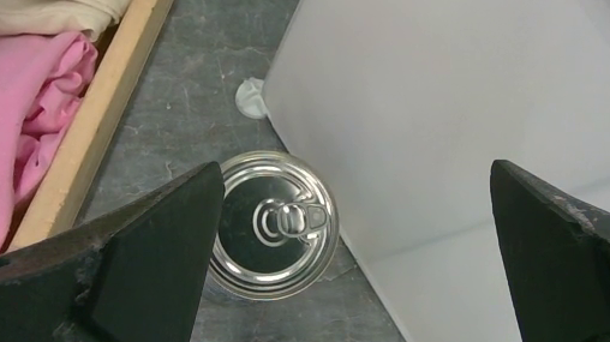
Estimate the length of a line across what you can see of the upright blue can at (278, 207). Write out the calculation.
Real size ≈ 8.4 cm
Edge pixels: (267, 300), (285, 154)
Size in the image = √((285 − 267)² + (300 − 154)²) = 147 px
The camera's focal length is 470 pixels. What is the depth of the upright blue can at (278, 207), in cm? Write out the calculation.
Distance = focal length × real size ÷ size in the image = 470 × 8.4 ÷ 147 = 26.9 cm
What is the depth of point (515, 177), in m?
0.124
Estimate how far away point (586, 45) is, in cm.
16.0
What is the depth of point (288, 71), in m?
0.337
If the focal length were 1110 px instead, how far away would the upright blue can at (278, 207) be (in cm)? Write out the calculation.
Distance = focal length × real size ÷ size in the image = 1110 × 8.4 ÷ 147 = 63.4 cm
